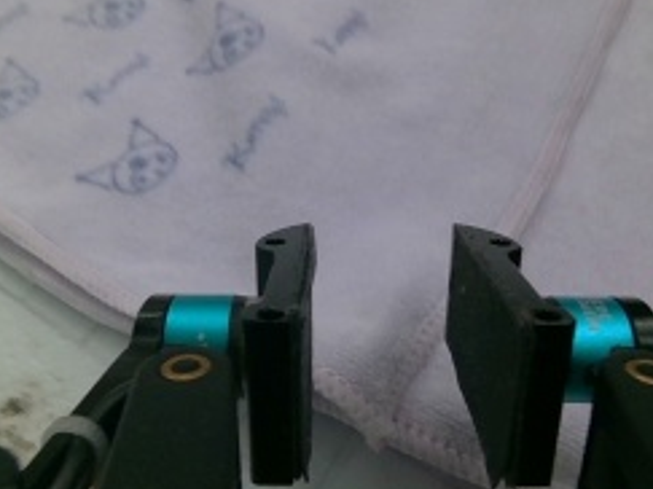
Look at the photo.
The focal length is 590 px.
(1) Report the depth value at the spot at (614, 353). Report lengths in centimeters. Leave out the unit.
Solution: 7.3
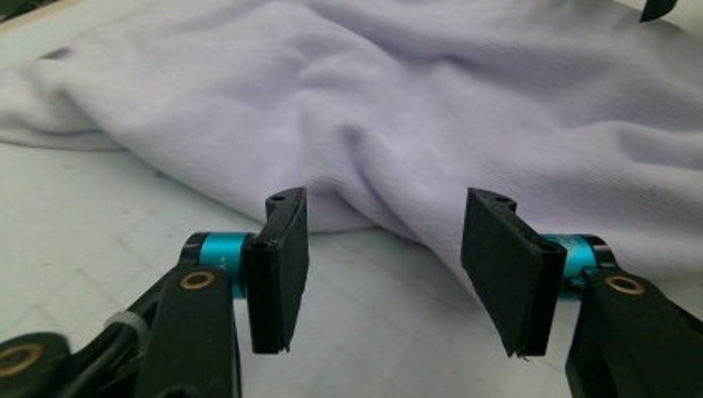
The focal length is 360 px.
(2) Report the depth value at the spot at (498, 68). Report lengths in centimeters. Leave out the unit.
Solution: 23.3
